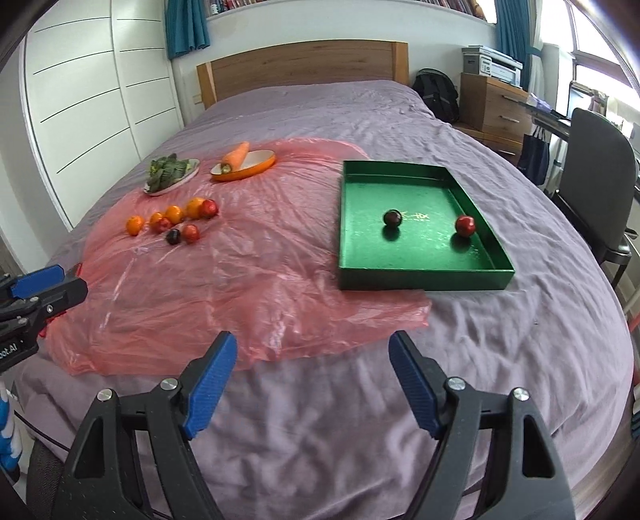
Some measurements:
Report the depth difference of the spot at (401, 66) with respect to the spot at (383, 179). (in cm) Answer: 75.5 centimeters, approximately.
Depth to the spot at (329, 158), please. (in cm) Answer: Maybe 53.2 centimeters.
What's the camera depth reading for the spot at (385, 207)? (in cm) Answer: Somewhere near 38.2 centimeters.
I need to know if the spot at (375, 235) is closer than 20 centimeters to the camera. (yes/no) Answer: No.
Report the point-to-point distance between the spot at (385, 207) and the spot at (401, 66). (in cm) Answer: Estimated: 163.6 centimeters.
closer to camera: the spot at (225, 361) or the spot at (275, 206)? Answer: The spot at (225, 361) is the nearer one.
